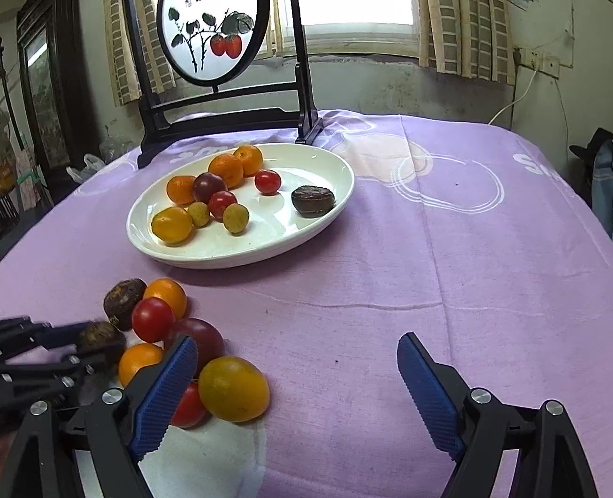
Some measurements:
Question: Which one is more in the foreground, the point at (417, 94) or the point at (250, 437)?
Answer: The point at (250, 437)

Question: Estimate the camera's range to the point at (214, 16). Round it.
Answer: 36 cm

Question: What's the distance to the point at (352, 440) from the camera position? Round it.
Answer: 13 cm

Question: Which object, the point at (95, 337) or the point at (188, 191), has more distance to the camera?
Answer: The point at (188, 191)

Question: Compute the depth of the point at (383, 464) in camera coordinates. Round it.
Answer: 12 cm

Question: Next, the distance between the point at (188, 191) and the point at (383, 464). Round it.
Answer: 33 cm

